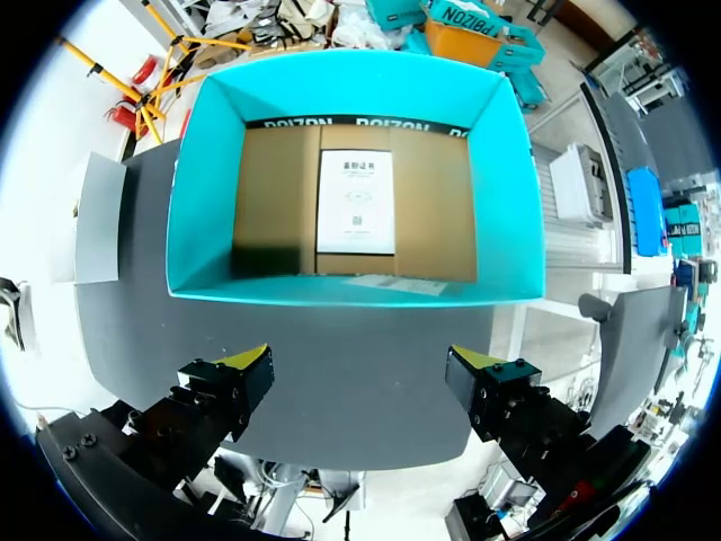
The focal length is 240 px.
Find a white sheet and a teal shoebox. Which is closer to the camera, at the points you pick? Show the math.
White sheet: pixel (355, 204), depth ≈ 34.3 cm
Teal shoebox: pixel (350, 90), depth ≈ 25.6 cm
Comparison: 25.6 < 34.3
Closer to the camera: teal shoebox
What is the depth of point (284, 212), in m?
0.34
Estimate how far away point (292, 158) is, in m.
0.34
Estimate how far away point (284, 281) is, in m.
0.29
